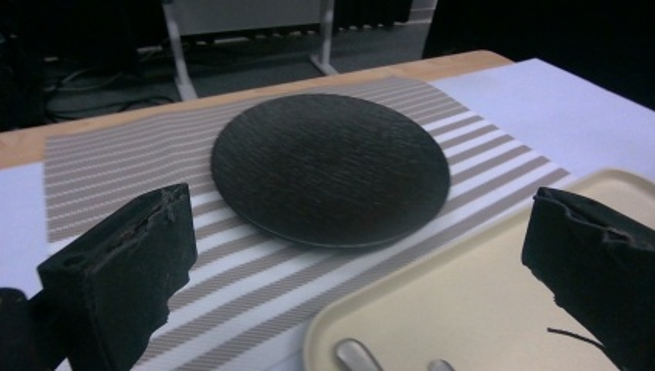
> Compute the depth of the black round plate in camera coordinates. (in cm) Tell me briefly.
Somewhere near 30.4 centimeters.
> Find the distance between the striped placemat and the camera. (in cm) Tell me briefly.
21.6 centimeters or so.
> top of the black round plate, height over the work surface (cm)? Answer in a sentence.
It reaches 2.2 centimeters.
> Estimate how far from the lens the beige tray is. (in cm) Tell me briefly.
Maybe 22.3 centimeters.
